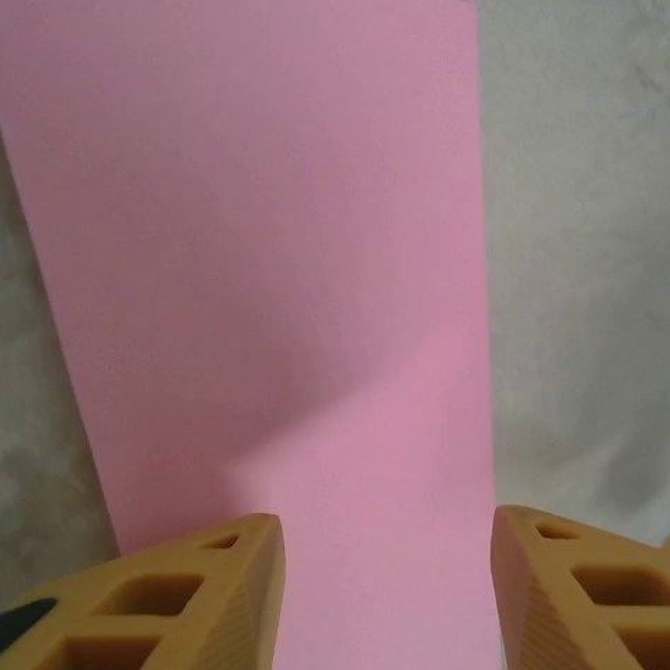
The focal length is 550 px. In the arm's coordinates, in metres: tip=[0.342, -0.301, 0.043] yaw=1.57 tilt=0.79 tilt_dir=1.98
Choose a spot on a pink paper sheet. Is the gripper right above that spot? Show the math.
Pink paper sheet: at (248, 175)
Going straight down, the gripper lands at: (300, 484)
Offset right in the image ≈ -0.011 m
Offset up in the image ≈ 0.060 m
Image right, in the arm's axes = (cos(yaw), sin(yaw)) = (cos(1.57), sin(1.57)) = (0.001, 1.000)
Image up, in the arm's axes = (-sin(yaw), cos(yaw)) = (-1.000, 0.001)
Move = offset right × image right + offset up × image up = -0.011 × (0.001, 1.000) + 0.060 × (-1.000, 0.001) = (-0.060, -0.011) m
Target = tip + move = (0.342, -0.301) + (-0.060, -0.011) = (0.282, -0.312) m
Length of the move = √((-0.060)² + (-0.011)²) = 0.061 m
Lined up (within 0.02 m)? 0.061 ≥ 0.02, so no
